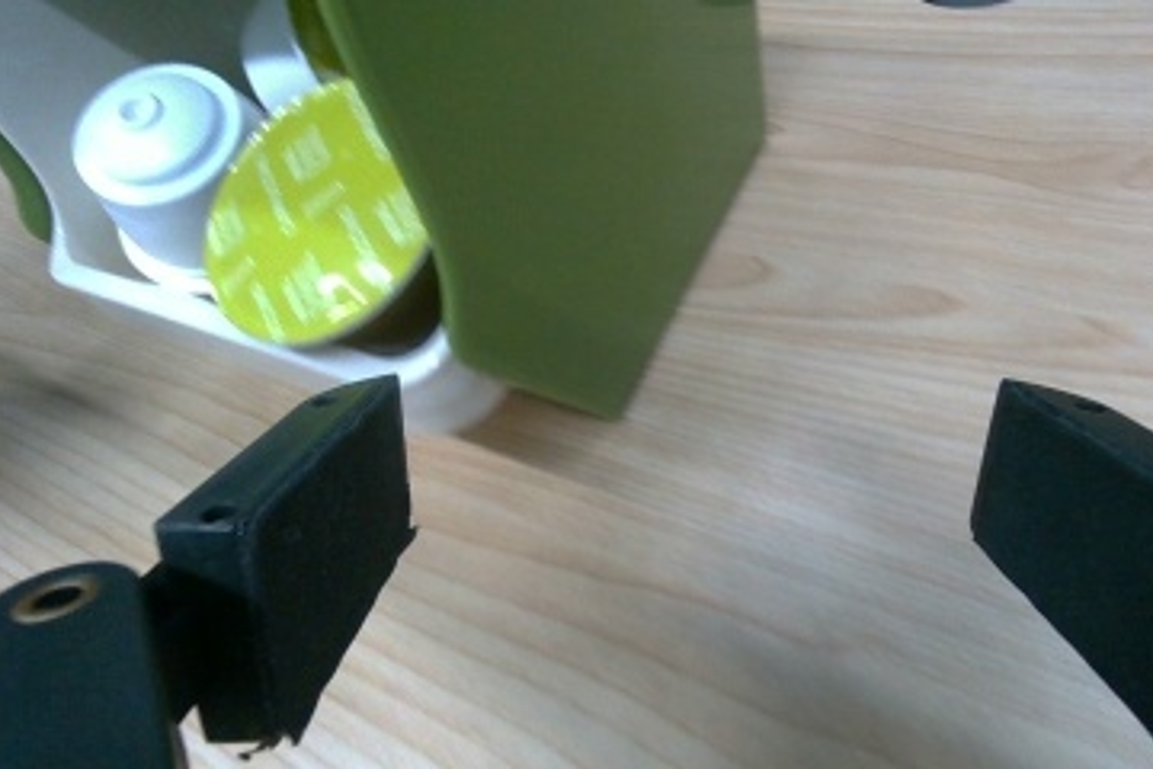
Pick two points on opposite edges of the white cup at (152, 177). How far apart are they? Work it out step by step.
Physical size ≈ 5.0 cm
Edge pixels: (128, 257), (187, 64)
Size in the image = √((187 − 128)² + (257 − 64)²) = 202 px
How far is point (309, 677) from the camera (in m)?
0.07
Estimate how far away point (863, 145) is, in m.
0.22
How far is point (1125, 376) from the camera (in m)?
0.16
